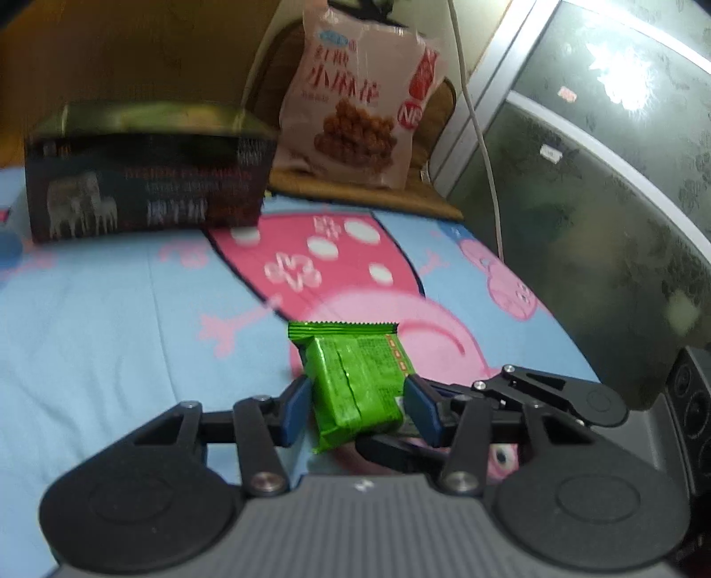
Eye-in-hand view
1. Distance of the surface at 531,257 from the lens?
The estimated depth of the surface at 531,257 from the camera is 50.8 cm.
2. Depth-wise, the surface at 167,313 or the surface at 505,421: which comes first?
For the surface at 167,313 versus the surface at 505,421, closer to the camera is the surface at 505,421.
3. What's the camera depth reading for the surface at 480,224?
Measured from the camera, the surface at 480,224 is 56.7 cm away.
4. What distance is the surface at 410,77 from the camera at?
The estimated depth of the surface at 410,77 from the camera is 35.1 cm.
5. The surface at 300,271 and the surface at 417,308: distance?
The actual distance between the surface at 300,271 and the surface at 417,308 is close to 10.0 cm.
